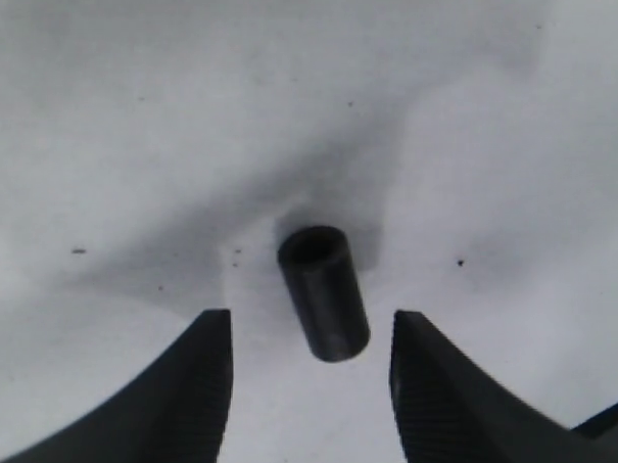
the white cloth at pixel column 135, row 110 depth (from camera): 4.1 in
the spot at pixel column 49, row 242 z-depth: 4.4 in
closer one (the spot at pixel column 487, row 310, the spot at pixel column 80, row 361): The spot at pixel column 80, row 361
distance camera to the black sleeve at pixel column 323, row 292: 5.1 in
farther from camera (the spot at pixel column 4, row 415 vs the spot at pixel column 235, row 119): The spot at pixel column 4, row 415
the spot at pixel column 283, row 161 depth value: 4.8 in
